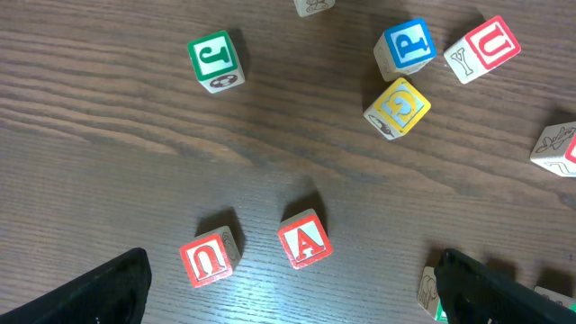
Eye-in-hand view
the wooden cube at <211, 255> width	0.037 m.
